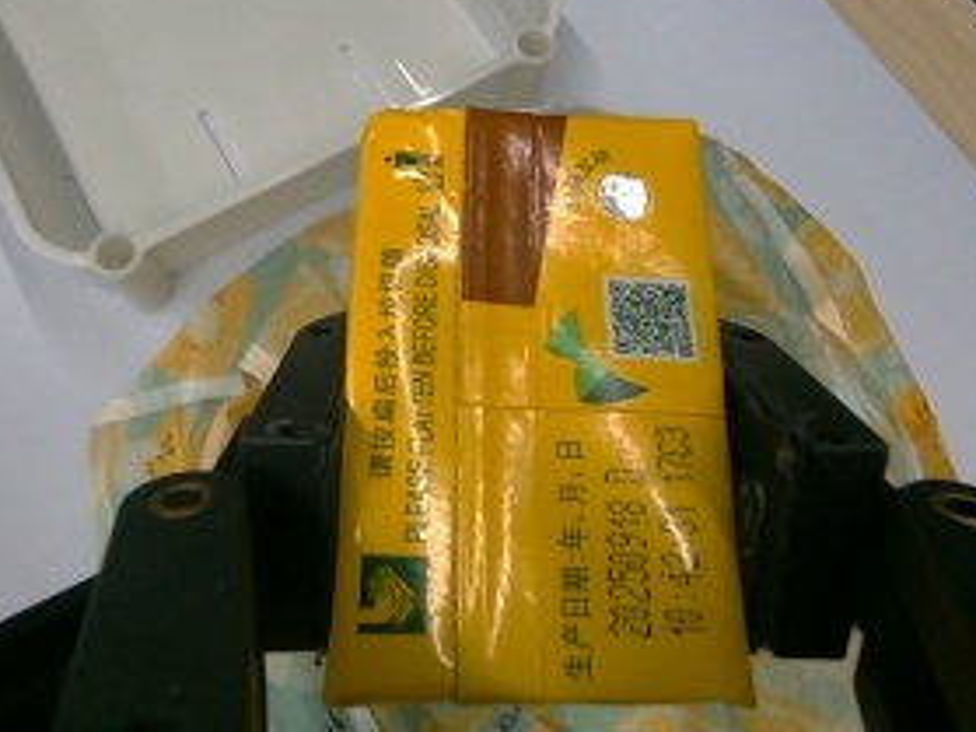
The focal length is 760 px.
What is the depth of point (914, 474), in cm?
23.9
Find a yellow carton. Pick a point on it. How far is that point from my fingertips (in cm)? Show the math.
Where the fingertips would meet: pixel (510, 356), depth ≈ 11.2 cm
Yellow carton: pixel (540, 579), depth ≈ 7.6 cm
Forward = object depth − fingertip depth = 7.6 − 11.2 = -3.6 cm
Right of the fingertips ≈ 0.0 cm
Down from the fingertips ≈ 2.0 cm
Distance = √(forward² + right² + down²) = √((-3.6)² + 0.0² + 2.0²) = 4.1 cm
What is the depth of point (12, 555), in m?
0.248
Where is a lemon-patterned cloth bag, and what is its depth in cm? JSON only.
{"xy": [792, 285], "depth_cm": 25.4}
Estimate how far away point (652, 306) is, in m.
0.086
